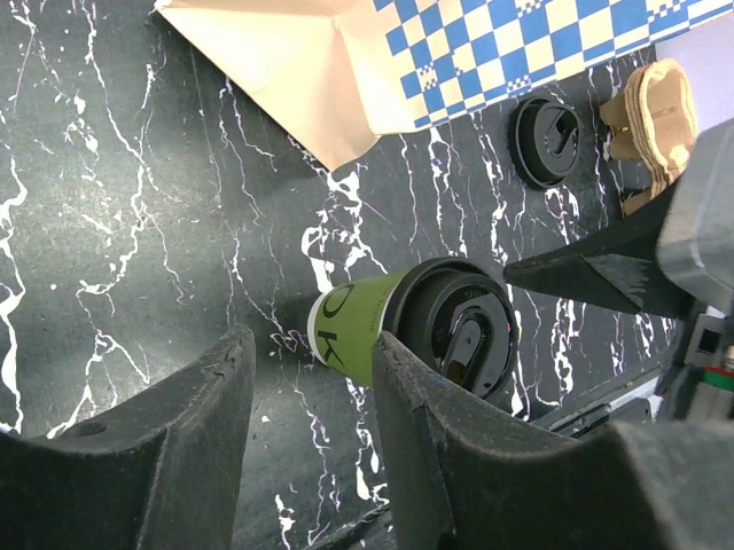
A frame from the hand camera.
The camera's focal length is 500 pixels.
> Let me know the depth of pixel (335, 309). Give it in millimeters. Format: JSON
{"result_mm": 301}
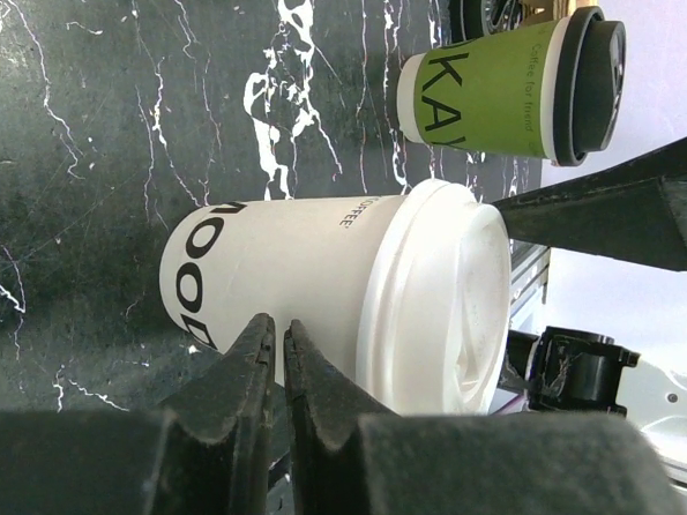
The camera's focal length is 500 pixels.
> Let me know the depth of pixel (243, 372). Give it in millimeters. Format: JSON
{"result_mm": 97}
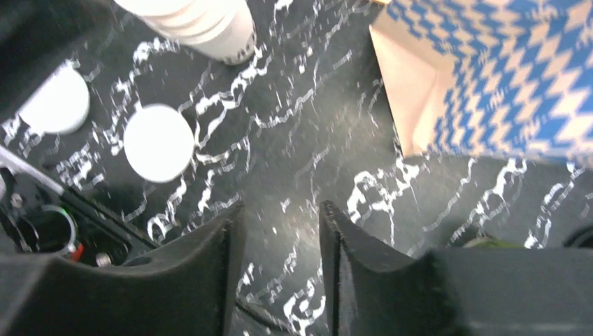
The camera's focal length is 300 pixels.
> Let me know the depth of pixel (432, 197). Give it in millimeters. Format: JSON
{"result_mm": 349}
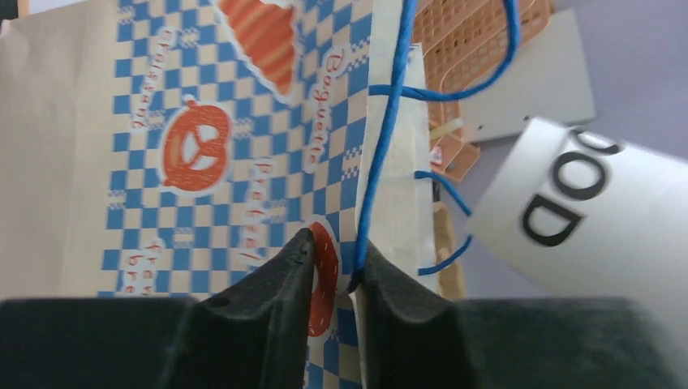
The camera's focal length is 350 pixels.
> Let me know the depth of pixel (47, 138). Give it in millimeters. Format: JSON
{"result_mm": 233}
